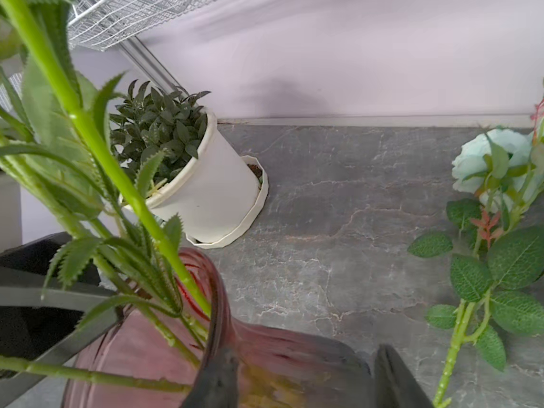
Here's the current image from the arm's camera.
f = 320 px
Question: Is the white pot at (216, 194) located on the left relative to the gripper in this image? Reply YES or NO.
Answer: YES

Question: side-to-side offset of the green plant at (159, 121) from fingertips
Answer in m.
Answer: Probably 0.184 meters left.

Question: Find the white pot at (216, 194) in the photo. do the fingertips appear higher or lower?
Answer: In the photo, the fingertips appear lower than the white pot at (216, 194).

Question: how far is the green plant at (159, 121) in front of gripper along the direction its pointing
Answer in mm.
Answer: 333 millimeters.

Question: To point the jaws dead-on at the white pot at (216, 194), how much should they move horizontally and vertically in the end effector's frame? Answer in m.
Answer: Move 0.120 meters left and 0.118 meters down.

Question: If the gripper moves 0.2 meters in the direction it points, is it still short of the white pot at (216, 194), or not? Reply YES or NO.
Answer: YES

